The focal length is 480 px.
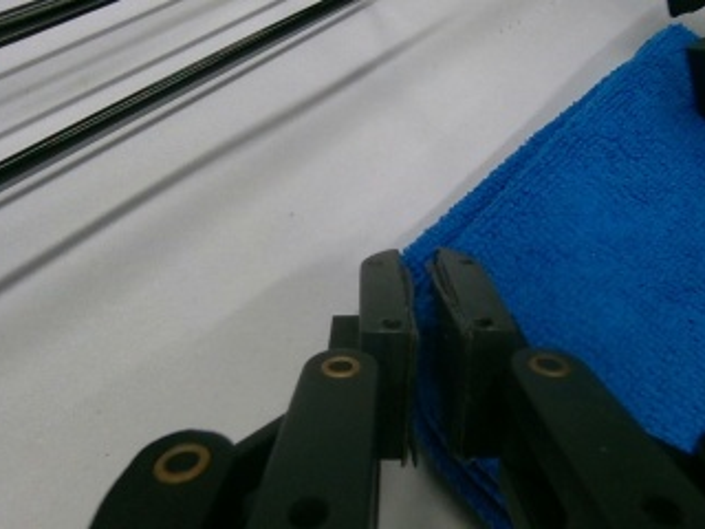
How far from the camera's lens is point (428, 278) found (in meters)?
0.094

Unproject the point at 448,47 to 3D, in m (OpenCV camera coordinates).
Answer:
(0.032, -0.071, 0.155)

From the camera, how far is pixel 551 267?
97 millimetres

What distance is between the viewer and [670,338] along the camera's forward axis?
0.093 metres

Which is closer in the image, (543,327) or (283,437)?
(283,437)

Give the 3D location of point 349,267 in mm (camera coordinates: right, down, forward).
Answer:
(-1, 1, 117)

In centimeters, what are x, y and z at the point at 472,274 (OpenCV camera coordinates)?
(2.2, 0.2, 8.5)

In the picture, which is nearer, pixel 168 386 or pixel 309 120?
pixel 168 386

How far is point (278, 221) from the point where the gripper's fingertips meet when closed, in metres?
0.038

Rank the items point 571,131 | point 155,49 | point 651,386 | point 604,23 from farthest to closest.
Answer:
point 604,23 > point 155,49 > point 571,131 > point 651,386

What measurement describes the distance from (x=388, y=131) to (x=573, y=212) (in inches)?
2.30

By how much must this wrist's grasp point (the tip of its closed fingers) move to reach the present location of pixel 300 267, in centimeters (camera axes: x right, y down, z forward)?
(-2.6, -0.6, 0.4)

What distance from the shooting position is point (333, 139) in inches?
5.26

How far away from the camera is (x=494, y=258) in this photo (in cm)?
9.7

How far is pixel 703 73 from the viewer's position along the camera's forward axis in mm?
109

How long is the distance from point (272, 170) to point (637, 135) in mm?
93

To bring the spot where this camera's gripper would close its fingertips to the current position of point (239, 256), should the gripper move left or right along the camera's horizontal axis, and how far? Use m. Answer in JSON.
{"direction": "left", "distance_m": 0.041}

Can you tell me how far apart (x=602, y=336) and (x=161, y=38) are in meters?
0.143

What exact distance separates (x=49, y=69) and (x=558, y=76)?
0.506 ft

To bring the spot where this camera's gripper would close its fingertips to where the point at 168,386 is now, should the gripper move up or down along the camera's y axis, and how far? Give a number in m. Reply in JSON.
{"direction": "down", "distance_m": 0.019}

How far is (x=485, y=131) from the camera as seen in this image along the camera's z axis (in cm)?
14.1

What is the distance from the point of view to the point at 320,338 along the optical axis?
0.109m

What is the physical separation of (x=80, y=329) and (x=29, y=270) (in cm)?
1.9

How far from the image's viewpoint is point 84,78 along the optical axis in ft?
0.437

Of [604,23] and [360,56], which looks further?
[604,23]

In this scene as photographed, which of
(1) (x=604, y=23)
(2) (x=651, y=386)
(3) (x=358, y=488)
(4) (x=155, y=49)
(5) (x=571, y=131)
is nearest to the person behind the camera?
(3) (x=358, y=488)
